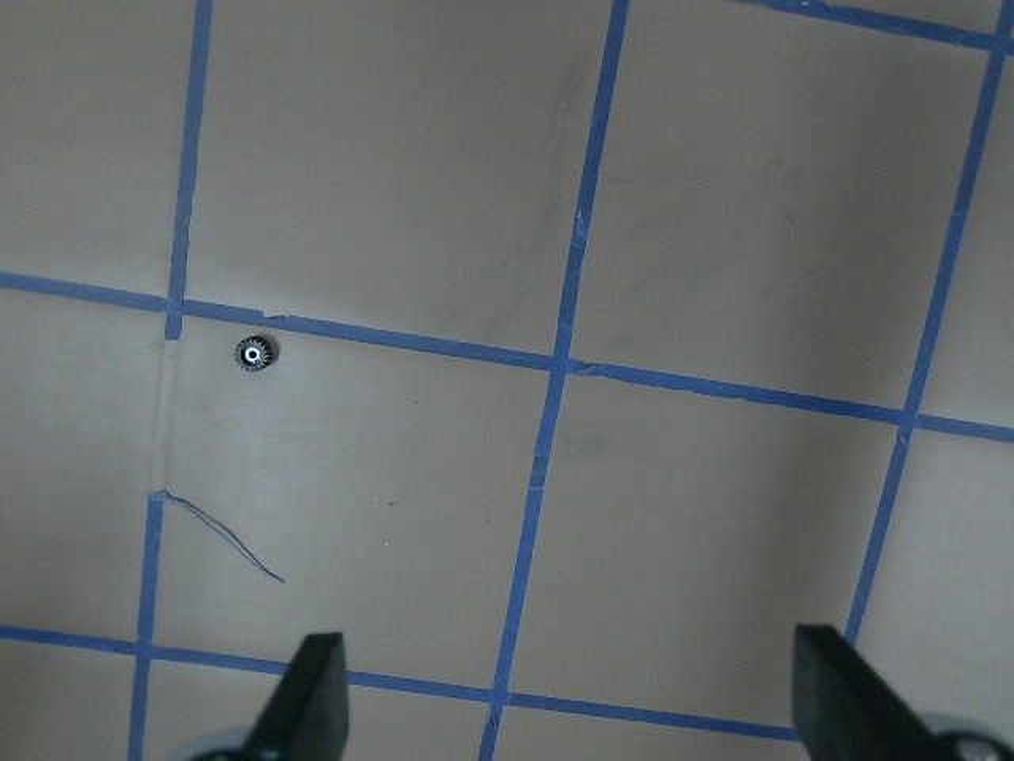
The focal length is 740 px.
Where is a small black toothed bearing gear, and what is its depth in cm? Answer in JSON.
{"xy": [255, 352], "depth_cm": 46.5}
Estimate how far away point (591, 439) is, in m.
0.488
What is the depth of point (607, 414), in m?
0.485
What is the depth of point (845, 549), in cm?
50.8
